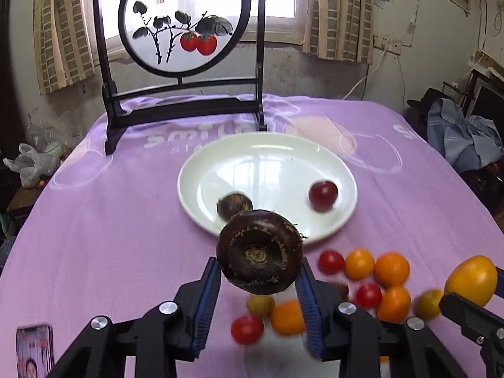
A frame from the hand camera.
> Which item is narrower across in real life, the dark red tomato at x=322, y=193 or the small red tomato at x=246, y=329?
The small red tomato
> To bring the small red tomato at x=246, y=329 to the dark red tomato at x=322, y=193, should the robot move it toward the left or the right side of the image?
Right
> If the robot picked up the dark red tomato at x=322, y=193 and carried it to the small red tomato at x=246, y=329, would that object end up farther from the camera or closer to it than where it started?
Closer
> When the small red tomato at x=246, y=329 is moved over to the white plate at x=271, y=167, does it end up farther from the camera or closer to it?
Farther
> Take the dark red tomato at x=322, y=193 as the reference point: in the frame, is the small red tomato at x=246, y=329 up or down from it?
Down
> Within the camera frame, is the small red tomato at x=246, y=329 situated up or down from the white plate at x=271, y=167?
Down
